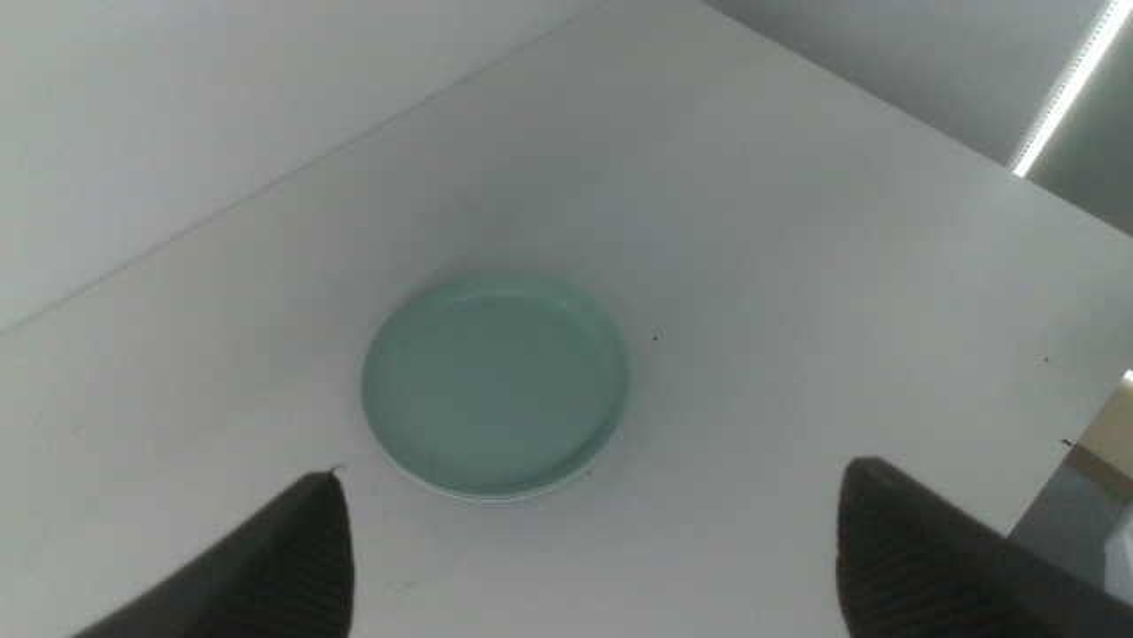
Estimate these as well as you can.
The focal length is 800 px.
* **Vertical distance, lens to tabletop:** 49.5 centimeters.
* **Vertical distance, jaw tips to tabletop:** 38.2 centimeters.
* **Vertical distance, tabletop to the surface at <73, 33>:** 18.4 centimeters.
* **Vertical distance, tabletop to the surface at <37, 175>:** 10.5 centimeters.
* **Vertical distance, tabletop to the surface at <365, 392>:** 1.7 centimeters.
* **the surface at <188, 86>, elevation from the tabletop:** 11.5 centimeters.
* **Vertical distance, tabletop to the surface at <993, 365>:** 0.0 centimeters.
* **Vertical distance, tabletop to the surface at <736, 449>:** 0.0 centimeters.
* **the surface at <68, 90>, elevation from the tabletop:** 15.1 centimeters.
